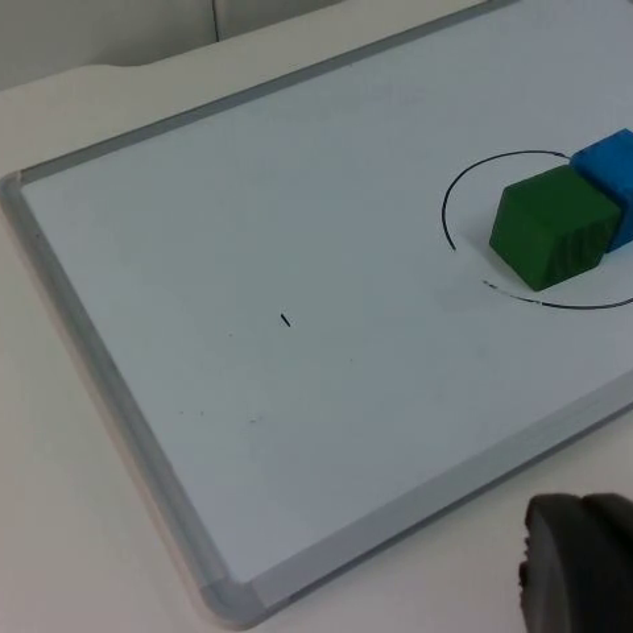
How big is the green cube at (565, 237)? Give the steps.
True size ≈ 7.4 cm
Edge pixels: (513, 185), (594, 266)
Apparent size = √((594 - 513)² + (266 - 185)²) = 115 px
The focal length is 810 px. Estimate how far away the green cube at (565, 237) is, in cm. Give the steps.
Depth = focal length × true size / apparent size = 810 × 7.4 / 115 = 52.1 cm
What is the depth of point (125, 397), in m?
0.48
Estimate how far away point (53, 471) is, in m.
0.45
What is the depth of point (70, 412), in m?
0.47
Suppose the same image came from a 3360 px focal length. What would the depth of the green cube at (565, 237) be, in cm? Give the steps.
Depth = focal length × true size / apparent size = 3360 × 7.4 / 115 = 216.2 cm
